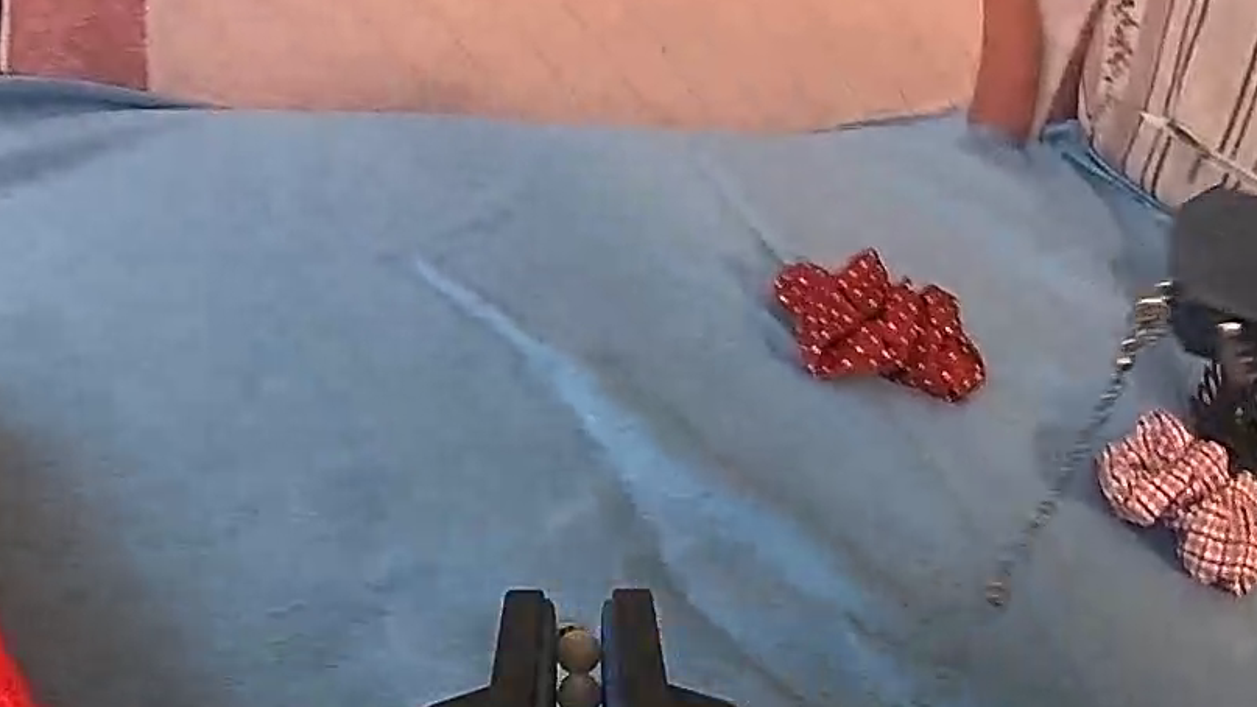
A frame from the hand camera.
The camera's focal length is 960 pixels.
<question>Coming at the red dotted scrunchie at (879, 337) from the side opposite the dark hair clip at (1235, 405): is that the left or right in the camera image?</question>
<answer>Left.</answer>
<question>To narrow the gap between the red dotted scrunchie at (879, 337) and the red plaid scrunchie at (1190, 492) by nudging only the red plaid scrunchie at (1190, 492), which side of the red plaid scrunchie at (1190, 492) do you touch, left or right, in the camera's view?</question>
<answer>Right.</answer>
